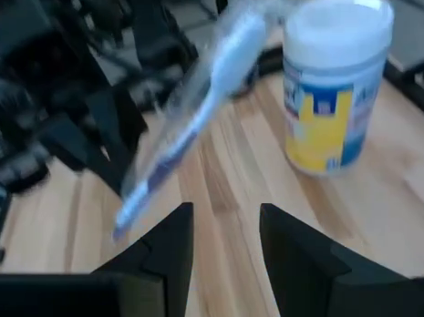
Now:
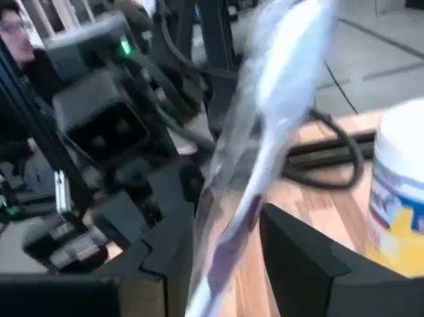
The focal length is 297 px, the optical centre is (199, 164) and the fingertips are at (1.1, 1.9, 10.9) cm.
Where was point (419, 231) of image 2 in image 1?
[319, 114]
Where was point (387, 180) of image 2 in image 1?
[293, 74]
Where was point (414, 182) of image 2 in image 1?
[313, 70]
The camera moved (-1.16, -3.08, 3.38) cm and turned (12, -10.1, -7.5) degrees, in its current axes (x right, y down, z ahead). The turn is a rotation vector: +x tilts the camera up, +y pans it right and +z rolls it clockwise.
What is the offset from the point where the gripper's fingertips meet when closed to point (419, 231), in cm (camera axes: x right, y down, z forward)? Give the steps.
Same point in image 1: (319, 114)
Lens distortion: small
With the camera's turn undone = (319, 114) rotated by (-12, 10.1, 7.5) degrees = (386, 196)
Disparity in y = 196 - 231 = -35 px
Pixels from centre = 196 - 164 = 32 px
Depth = (focal length * move down - pixels from centre * move ahead) / disparity = (297 * (-3.08) - 32 * 3.38) / (-35) = (-914.76 - 108.16) / (-35) = -1022.92 / (-35) = 29.2 cm
Right of the camera: about 22.0 cm
Down from the camera: about 6.7 cm
From the fingertips = (right, down, depth) - fingertips = (22.0, 6.7, 29.2) - (1.1, 1.9, 10.9) = (20.9, 4.8, 18.3) cm
Between the fingers? no
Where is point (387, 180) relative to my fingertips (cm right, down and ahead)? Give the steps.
Same point in image 1: (293, 74)
Lens distortion: small
With the camera's turn undone = (293, 74) rotated by (-12, 10.1, 7.5) degrees = (357, 151)
Disparity in x = 357 - 387 = -30 px
Pixels from centre = 357 - 199 = 158 px
Depth = (focal length * move right - pixels from centre * move ahead) / disparity = (297 * (-1.16) - 158 * 3.38) / (-30) = (-344.52 - 534.04) / (-30) = -878.56 / (-30) = 29.3 cm
Right of the camera: about 18.8 cm
Down from the camera: about 1.7 cm
From the fingertips = (right, down, depth) - fingertips = (18.8, 1.7, 29.3) - (1.1, 1.9, 10.9) = (17.7, -0.2, 18.4) cm
Between the fingers? no
